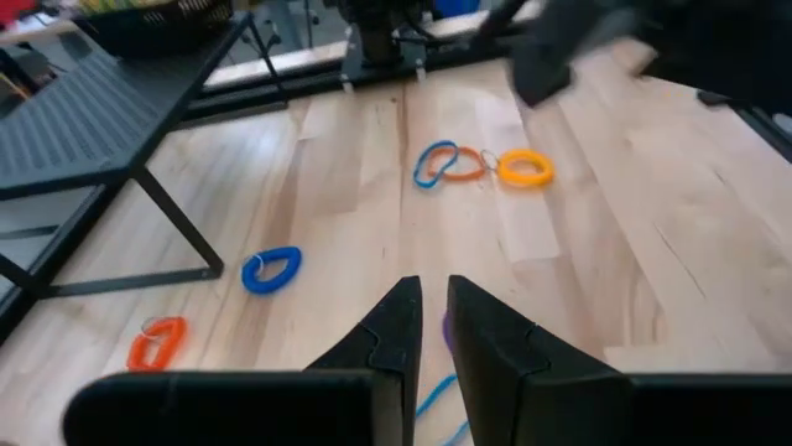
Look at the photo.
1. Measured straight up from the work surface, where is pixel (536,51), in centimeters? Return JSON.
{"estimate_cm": 20.1}
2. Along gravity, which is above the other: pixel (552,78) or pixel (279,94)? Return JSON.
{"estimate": "pixel (552,78)"}
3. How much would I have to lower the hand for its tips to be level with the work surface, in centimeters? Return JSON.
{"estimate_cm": 17.5}
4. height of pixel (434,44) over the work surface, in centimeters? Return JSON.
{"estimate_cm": 2.3}
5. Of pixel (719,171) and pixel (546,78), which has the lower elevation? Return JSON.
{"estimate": "pixel (719,171)"}
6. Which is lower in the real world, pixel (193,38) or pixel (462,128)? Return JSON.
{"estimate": "pixel (462,128)"}
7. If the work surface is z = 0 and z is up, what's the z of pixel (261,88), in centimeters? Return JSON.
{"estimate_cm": 1.9}
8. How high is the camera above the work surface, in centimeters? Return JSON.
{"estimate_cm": 26.7}
